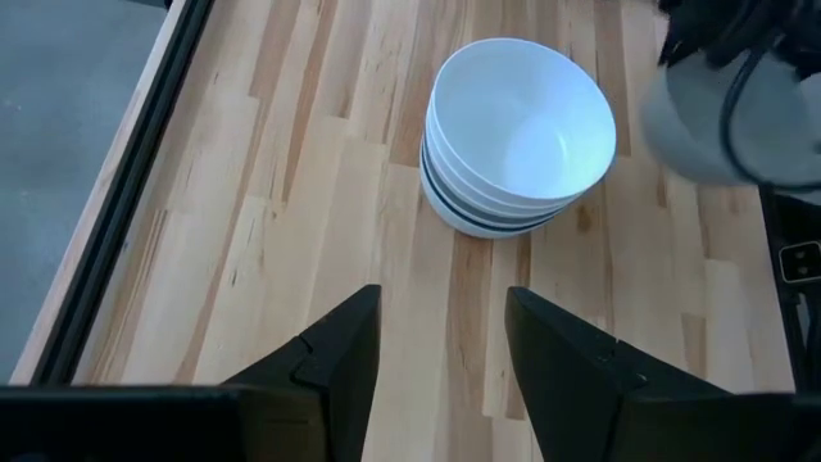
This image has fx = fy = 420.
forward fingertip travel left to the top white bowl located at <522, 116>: 30.0 cm
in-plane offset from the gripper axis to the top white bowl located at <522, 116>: Right by 9.0 cm, up by 2.8 cm
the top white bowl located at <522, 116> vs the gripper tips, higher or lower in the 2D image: Higher
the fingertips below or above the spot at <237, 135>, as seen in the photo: Below
